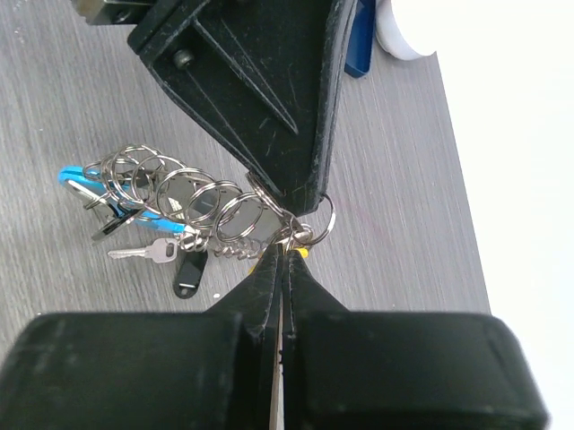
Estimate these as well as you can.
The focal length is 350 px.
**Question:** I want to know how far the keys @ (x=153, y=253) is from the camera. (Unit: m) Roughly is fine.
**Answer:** 0.29

